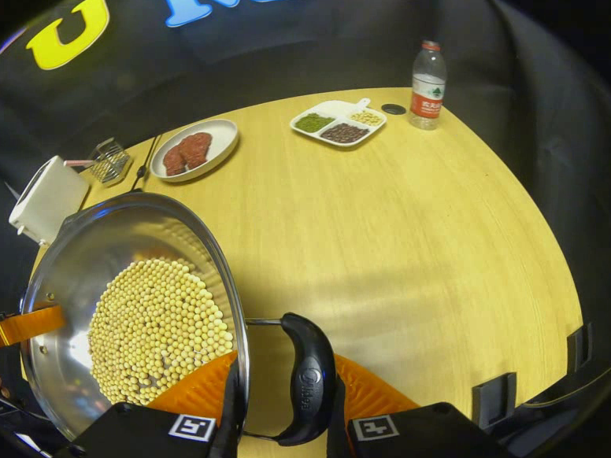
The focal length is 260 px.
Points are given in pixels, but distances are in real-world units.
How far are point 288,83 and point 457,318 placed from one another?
2.202ft

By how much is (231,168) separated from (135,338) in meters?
0.360

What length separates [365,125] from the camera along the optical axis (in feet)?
1.414

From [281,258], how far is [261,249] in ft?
0.106

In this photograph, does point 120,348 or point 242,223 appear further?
point 242,223

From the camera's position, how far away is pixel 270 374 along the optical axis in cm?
22.4

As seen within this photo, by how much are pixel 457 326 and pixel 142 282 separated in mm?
333

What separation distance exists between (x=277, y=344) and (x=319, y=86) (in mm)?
672

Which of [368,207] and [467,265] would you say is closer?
[467,265]

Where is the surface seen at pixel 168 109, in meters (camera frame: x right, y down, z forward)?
(-0.368, -0.387, 0.557)

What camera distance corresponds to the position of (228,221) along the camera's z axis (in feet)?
1.194

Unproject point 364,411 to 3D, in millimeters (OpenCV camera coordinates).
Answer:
(25, 77, 70)

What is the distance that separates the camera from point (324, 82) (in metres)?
0.572

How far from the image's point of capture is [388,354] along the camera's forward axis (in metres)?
0.220

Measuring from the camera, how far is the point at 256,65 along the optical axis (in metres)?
0.506

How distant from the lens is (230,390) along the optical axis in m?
0.083

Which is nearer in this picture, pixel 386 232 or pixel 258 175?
pixel 386 232

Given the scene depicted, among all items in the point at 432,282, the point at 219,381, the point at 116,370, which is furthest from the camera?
the point at 432,282

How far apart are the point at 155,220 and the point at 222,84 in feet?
1.837

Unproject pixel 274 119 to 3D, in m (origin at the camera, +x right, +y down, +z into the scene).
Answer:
(-0.066, -0.289, 0.533)

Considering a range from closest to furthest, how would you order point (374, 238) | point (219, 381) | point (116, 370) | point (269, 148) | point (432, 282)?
point (219, 381)
point (116, 370)
point (432, 282)
point (374, 238)
point (269, 148)

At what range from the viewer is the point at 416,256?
0.282m

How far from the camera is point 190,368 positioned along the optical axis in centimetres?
15.2
